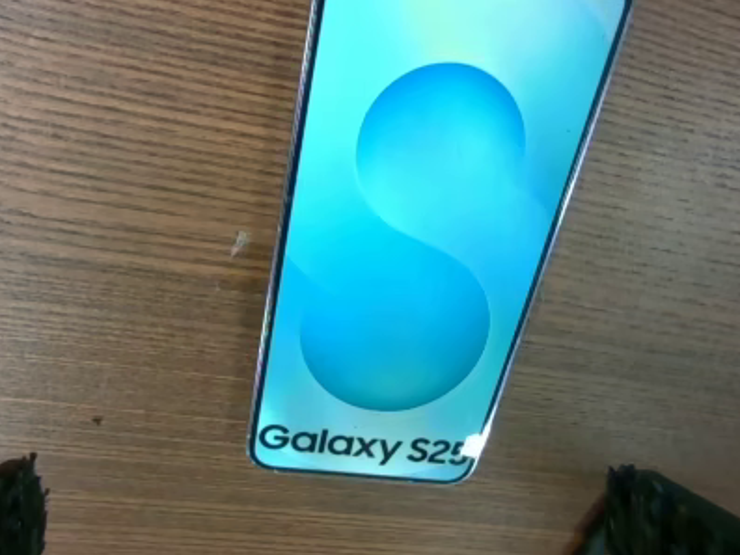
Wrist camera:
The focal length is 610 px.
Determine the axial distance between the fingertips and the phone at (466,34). approx. 2.9 inches
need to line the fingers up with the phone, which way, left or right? right
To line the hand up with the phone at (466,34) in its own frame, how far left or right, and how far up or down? right 1.2 inches and up 2.5 inches
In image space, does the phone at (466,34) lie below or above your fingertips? above
